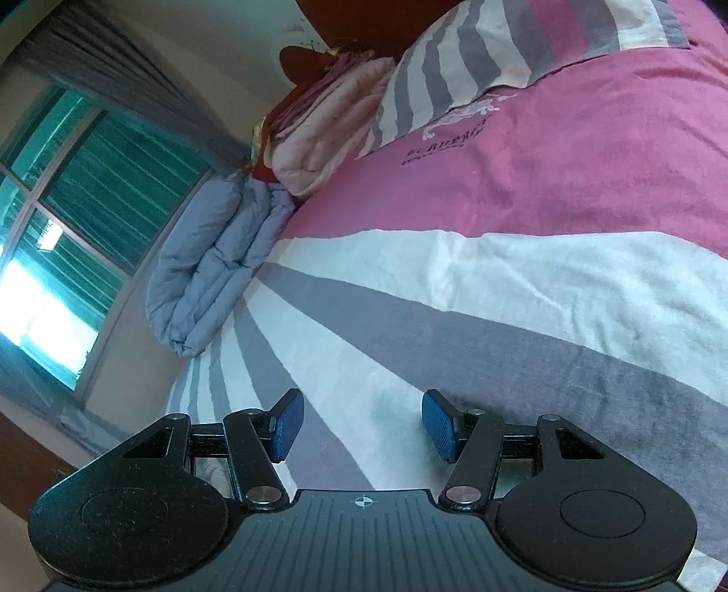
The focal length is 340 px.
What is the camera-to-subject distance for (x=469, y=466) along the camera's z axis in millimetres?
65

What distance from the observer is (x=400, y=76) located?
0.52 meters

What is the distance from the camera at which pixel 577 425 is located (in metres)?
0.11

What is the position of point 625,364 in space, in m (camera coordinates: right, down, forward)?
(0.103, 0.022, 0.106)

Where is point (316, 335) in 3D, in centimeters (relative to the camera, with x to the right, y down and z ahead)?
(-5.4, 2.5, 33.9)

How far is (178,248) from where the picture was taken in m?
0.78

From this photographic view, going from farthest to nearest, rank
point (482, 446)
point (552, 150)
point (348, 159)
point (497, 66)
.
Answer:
point (348, 159) → point (497, 66) → point (552, 150) → point (482, 446)

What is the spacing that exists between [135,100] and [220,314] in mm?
1384

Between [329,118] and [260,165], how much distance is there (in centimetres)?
22.4

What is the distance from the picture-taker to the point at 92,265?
4.410 ft

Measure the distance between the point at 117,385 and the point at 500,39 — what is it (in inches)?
80.21

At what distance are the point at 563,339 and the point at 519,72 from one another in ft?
1.24

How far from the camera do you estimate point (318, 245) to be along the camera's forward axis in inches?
20.55

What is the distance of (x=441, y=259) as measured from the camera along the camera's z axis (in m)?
0.25

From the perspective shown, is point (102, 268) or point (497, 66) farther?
point (102, 268)

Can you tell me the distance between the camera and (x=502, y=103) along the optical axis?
330 mm

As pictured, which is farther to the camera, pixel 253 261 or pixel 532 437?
pixel 253 261

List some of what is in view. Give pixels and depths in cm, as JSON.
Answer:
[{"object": "bedsheet", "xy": [478, 319], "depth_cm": 18.8}]
